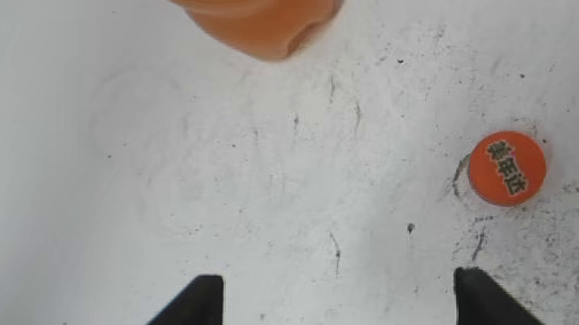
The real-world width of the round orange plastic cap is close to 2.9 centimetres.
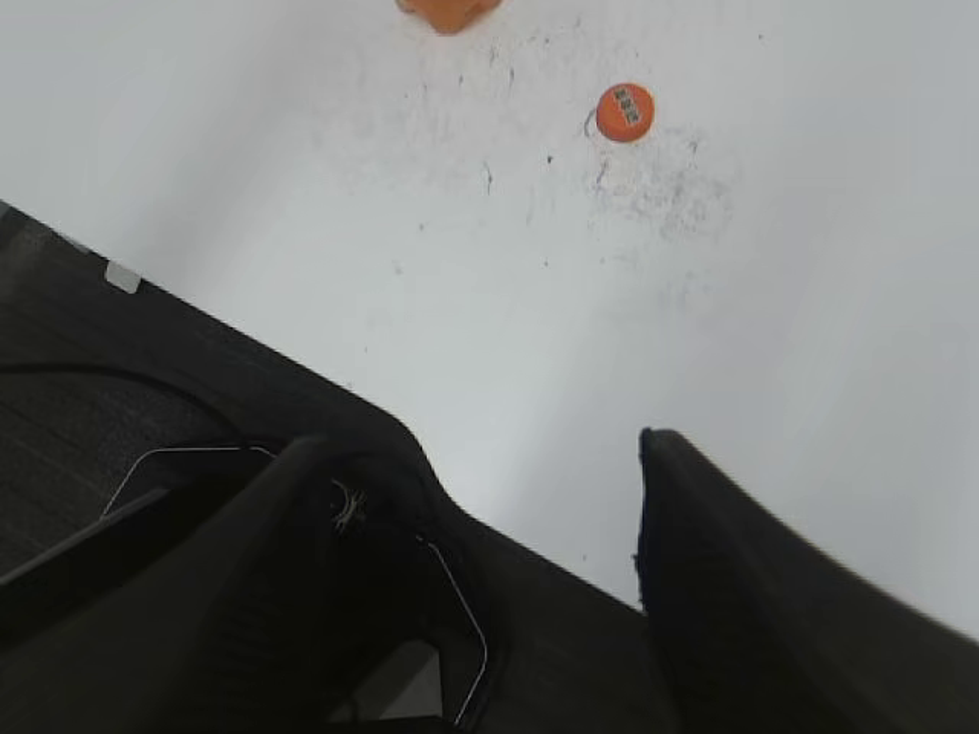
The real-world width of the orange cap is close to 2.9 centimetres.
